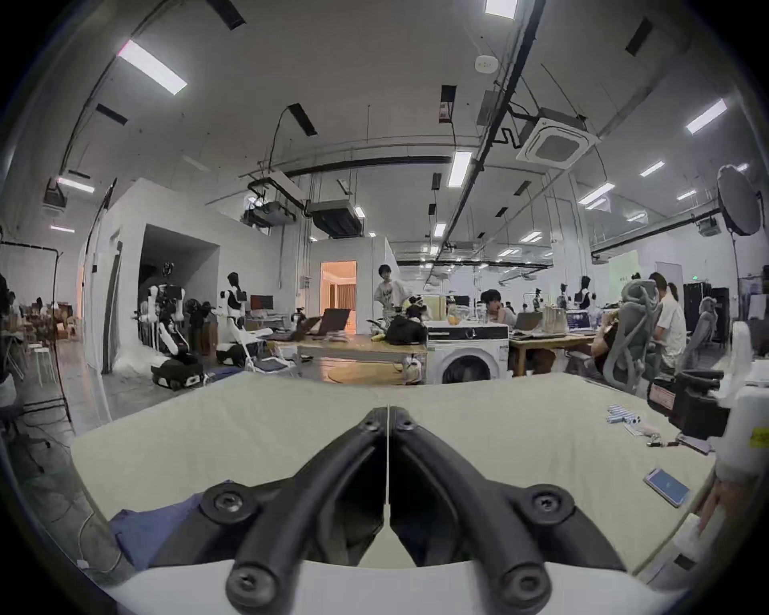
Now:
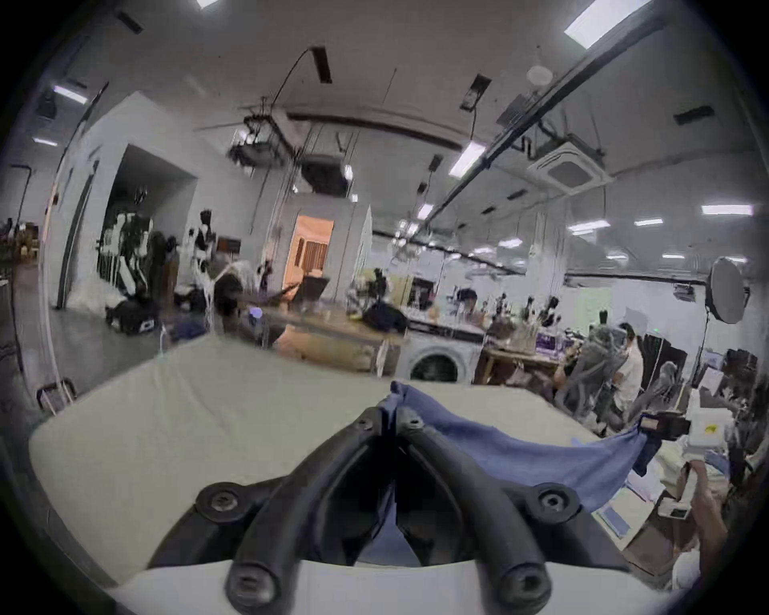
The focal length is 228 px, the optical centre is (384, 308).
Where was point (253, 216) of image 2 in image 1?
[279, 272]
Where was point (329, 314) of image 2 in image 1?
[352, 339]
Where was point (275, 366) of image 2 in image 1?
[304, 388]
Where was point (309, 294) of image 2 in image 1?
[332, 325]
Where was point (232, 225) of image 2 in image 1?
[261, 283]
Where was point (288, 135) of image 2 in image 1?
[293, 191]
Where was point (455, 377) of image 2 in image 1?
[489, 375]
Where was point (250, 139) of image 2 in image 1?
[259, 202]
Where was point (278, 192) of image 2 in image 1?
[298, 245]
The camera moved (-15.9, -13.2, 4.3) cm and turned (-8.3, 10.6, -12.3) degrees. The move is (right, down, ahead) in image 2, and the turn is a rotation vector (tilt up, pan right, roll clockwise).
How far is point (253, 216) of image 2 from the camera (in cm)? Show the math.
Same point in image 1: (279, 272)
Lens distortion: too large to triangulate
Depth by eye ≈ 509.7 cm
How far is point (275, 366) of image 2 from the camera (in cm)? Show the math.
Same point in image 1: (304, 388)
Lens distortion: too large to triangulate
Depth by eye ≈ 96.2 cm
